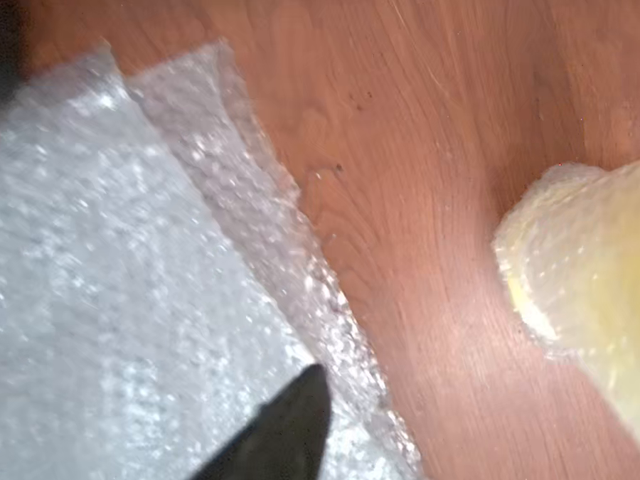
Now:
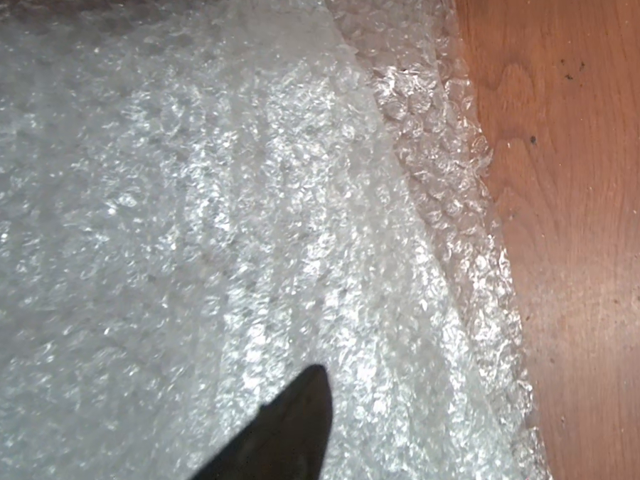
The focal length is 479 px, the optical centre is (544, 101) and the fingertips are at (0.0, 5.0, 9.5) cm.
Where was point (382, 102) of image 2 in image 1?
[195, 165]
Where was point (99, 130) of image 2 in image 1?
out of view
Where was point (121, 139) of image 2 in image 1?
out of view
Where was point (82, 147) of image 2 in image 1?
out of view
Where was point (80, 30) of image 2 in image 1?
out of view
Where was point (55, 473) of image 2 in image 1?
out of view
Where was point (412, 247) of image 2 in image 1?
[234, 276]
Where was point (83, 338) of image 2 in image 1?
out of view
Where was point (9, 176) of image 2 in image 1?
out of view
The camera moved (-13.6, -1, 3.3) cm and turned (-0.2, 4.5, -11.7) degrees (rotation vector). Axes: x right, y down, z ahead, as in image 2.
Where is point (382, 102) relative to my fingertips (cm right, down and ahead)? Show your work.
Same point in image 1: (195, 165)
Lens distortion: small
Corrected for the turn = (195, 165) rotated by (0.2, -4.5, 11.7) degrees = (128, 87)
Shift in x = 128 - 382 = -254 px
Pixels from centre = 128 - 544 = -416 px
Depth = (focal length * move right - pixels from centre * move ahead) / shift = (479 * (-13.6) - (-416) * 3.3) / (-254) = (-6514.4 - (-1372.8)) / (-254) = -5141.6 / (-254) = 20.2 cm
Right of the camera = (x - centre x) * depth / focal length = (382 - 544) * 20.2 / 479 = -6.8 cm
Down from the camera = (y - centre y) * depth / focal length = (102 - 101) * 20.2 / 479 = 0.0 cm
From the fingertips = (right, down, depth) - fingertips = (-6.8, 0.0, 20.2) - (0.0, 5.0, 9.5) = (-6.8, -5.0, 10.7) cm
Would the fingertips close on that exact spot? no
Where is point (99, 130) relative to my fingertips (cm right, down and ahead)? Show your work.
Same point in image 1: out of view, so can't triangulate
Estimated depth: about 17.1 cm
Right of the camera = (x - centre x) * depth / focal length = (99 - 544) * 17.1 / 479 = -15.9 cm
Down from the camera = (y - centre y) * depth / focal length = (130 - 101) * 17.1 / 479 = 1.0 cm
From the fingertips = (right, down, depth) - fingertips = (-15.9, 1.0, 17.1) - (0.0, 5.0, 9.5) = (-15.9, -4.0, 7.6) cm
Would the fingertips close on that exact spot? no
